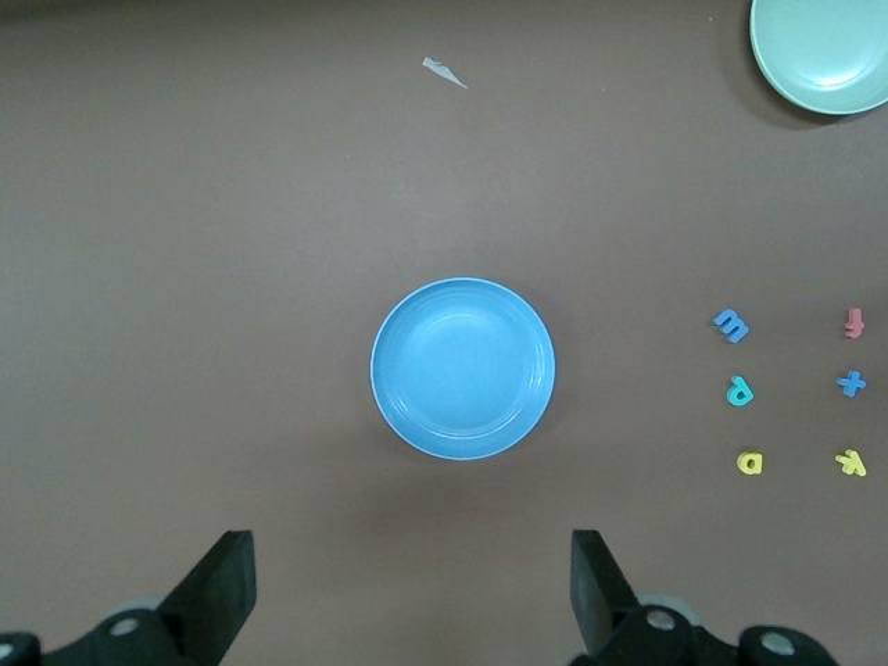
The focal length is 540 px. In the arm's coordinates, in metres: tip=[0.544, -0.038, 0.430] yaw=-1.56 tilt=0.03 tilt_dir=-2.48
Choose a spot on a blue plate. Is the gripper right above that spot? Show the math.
Blue plate: at (464, 354)
Spot straight below the gripper: (432, 353)
Gap right in the picture ≈ 0.034 m
Gap up in the picture ≈ -0.002 m
Picture right, in the arm's axes = (cos(yaw), sin(yaw)) = (cos(-1.56), sin(-1.56)) = (0.011, -1.000)
Picture up, in the arm's axes = (-sin(yaw), cos(yaw)) = (1.000, 0.011)
Move = gap right × picture right + gap up × picture up = 0.034 × (0.011, -1.000) + (-0.002) × (1.000, 0.011) = (-0.002, -0.034) m
Goal = tip + move = (0.544, -0.038) + (-0.002, -0.034) = (0.542, -0.072) m
Length of the move = √((-0.002)² + (-0.034)²) = 0.034 m
Lined up (within 0.02 m)? 0.034 ≥ 0.02, so no
